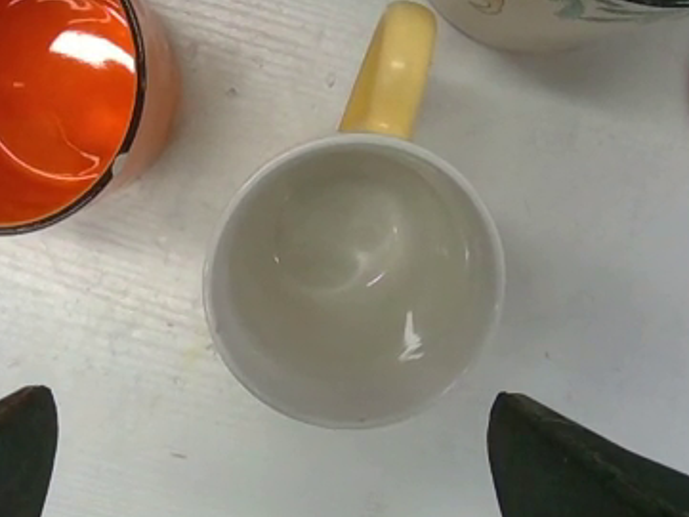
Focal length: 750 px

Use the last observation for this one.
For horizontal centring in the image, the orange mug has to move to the right.
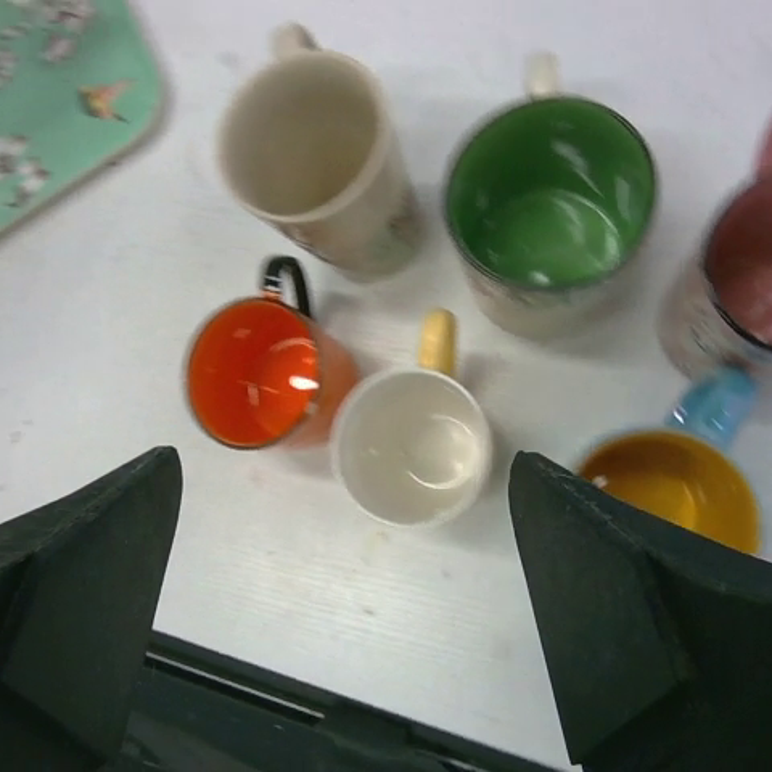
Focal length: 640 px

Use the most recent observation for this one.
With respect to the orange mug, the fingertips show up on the right side of the frame.
